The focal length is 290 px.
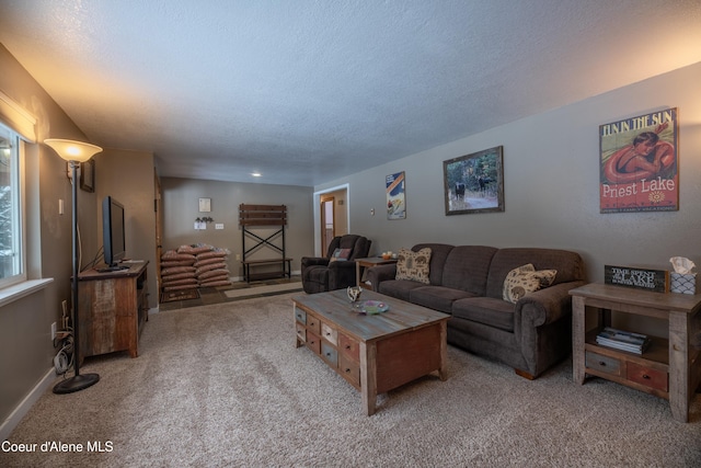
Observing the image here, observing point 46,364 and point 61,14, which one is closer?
point 61,14

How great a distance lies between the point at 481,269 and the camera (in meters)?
3.04

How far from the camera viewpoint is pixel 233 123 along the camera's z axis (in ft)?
9.75

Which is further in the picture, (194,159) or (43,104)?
(194,159)

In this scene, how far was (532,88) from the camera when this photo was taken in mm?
2314

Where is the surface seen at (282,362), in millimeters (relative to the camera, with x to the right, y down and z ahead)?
(-586, 1098, 2459)

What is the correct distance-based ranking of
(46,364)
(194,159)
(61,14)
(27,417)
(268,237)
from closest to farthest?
(61,14), (27,417), (46,364), (194,159), (268,237)

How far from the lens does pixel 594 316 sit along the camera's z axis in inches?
103

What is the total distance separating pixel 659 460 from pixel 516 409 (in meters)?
0.61

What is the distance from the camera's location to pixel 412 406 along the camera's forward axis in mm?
1826

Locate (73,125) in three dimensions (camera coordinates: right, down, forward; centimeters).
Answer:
(-280, -110, 290)

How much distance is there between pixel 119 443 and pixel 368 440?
1335 mm

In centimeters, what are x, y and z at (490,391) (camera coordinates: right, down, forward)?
(96, 109, 198)

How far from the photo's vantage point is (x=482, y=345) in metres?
2.39

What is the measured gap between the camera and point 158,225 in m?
5.27

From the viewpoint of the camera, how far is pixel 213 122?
2.93m

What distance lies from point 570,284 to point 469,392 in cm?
128

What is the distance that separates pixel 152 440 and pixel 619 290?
3064mm

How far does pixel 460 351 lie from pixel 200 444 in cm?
212

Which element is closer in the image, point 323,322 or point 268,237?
point 323,322

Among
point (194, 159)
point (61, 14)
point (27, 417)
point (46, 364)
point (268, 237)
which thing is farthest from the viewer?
point (268, 237)

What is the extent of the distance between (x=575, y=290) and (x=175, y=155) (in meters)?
4.89

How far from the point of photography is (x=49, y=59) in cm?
181
